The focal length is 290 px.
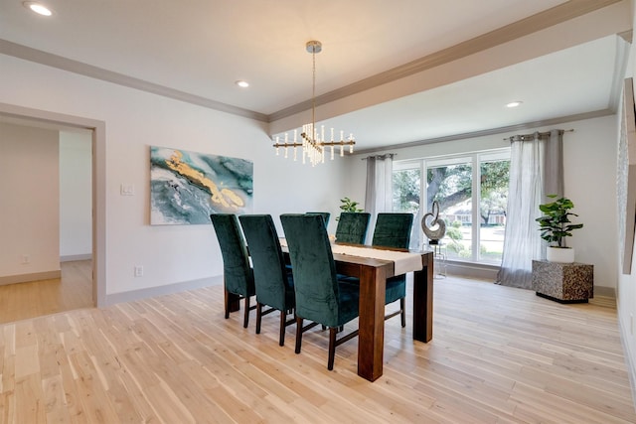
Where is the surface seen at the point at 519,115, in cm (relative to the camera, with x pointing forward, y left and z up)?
(399, -276, 132)

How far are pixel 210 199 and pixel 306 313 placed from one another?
2.63 meters

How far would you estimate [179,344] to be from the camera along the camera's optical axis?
243 centimetres

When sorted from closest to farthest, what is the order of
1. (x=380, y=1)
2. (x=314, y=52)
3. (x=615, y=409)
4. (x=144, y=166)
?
(x=615, y=409) < (x=380, y=1) < (x=314, y=52) < (x=144, y=166)

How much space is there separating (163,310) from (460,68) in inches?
157

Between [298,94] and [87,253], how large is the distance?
5.80 metres

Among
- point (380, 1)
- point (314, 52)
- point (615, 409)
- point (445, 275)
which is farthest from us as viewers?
point (445, 275)

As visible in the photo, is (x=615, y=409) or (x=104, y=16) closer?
(x=615, y=409)

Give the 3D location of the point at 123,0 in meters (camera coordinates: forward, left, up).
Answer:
(2.21, 1.48, 1.61)

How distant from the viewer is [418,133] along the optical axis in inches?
195

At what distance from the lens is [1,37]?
2705 mm

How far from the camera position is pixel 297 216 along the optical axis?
2076 mm

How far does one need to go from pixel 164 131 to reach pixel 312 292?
3.06 m

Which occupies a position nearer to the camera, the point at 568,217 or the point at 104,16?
the point at 104,16

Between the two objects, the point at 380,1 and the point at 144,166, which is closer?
the point at 380,1

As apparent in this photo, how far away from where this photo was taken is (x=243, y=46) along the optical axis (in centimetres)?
281

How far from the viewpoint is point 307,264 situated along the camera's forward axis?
2.13 metres

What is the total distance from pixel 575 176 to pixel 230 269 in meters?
4.75

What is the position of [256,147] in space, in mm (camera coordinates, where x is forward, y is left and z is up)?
(4781, 1007, 1064)

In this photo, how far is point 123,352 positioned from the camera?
2283 mm

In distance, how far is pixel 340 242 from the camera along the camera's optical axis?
11.1 feet

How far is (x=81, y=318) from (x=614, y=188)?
6505 millimetres

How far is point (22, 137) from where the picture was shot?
443 centimetres
